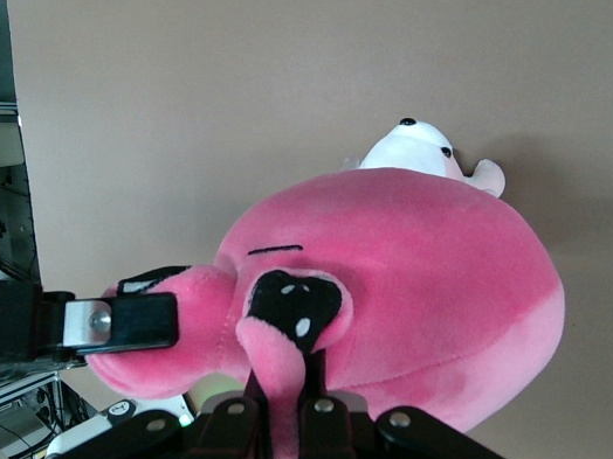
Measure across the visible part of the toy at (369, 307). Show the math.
Real size ≈ 19.7 cm
Opposite edges: (91, 365), (553, 270)
Size in pixels = √((553 - 91)² + (365 - 270)²) = 472 px
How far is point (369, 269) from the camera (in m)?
0.17
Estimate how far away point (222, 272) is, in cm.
19.7
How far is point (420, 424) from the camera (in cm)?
10.7
